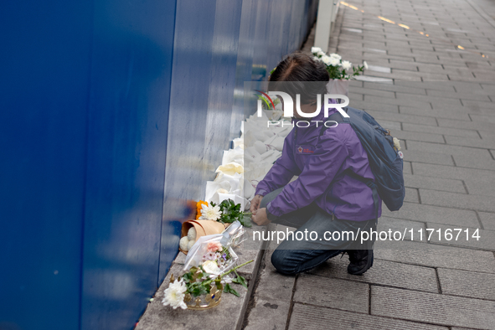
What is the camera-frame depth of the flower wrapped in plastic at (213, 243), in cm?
248.2
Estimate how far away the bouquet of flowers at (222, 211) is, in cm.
291.0
